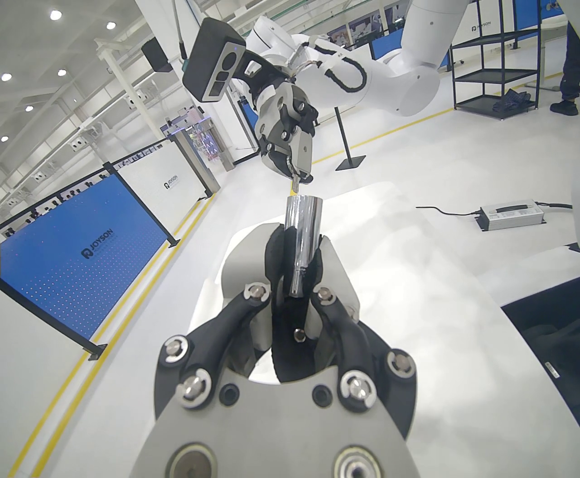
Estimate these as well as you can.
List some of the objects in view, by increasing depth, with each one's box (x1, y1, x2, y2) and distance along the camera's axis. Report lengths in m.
1. blue partition panel: [0, 176, 166, 339], 1.775 m
2. black metal shelf: [455, 68, 538, 85], 1.828 m
3. black metal shelf: [456, 95, 536, 119], 2.101 m
4. black post stand: [334, 107, 366, 171], 2.455 m
5. white partition panel: [119, 141, 206, 233], 3.082 m
6. blue partition panel: [242, 102, 258, 129], 4.893 m

